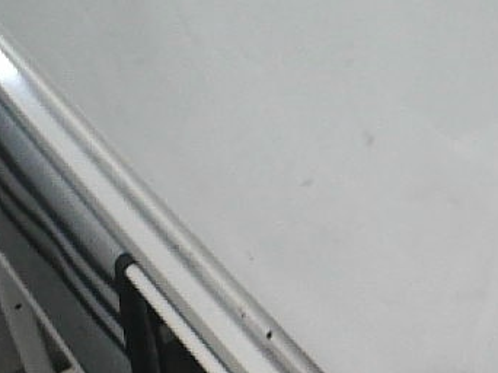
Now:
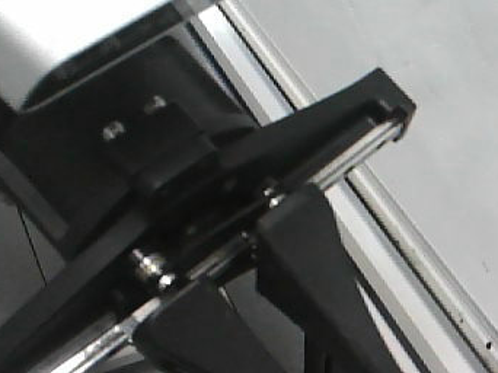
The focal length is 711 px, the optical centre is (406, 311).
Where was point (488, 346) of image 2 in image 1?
[269, 335]
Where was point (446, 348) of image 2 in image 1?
[242, 348]
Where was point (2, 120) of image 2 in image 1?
out of view
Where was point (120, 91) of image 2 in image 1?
out of view
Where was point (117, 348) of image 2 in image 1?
moved
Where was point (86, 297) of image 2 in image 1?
moved
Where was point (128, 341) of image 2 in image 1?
moved
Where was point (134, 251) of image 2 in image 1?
out of view
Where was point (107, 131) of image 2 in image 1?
out of view
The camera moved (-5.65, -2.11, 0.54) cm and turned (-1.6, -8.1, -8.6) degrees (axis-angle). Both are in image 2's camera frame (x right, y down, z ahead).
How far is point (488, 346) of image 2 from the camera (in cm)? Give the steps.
Match in image 1: (269, 335)
Lens distortion: small
Without the rotation = (269, 335) rotated by (1.6, 8.1, 8.6) degrees = (370, 302)
Parallax in x = 370 - 488 = -118 px
Pixels from centre = 370 - 406 = -36 px
Depth = (focal length · move right - pixels from centre · move ahead) / parallax = (711 · (-5.65) - (-36) · 0.54) / (-118) = (-4017.15 - (-19.44)) / (-118) = -3997.71 / (-118) = 33.9 cm
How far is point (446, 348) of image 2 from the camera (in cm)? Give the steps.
Match in image 1: (242, 348)
Lens distortion: small
Without the rotation = (242, 348) rotated by (1.6, 8.1, 8.6) degrees = (343, 311)
Parallax in x = 343 - 446 = -103 px
Pixels from centre = 343 - 406 = -63 px
Depth = (focal length · move right - pixels from centre · move ahead) / parallax = (711 · (-5.65) - (-63) · 0.54) / (-103) = (-4017.15 - (-34.02)) / (-103) = -3983.13 / (-103) = 38.7 cm
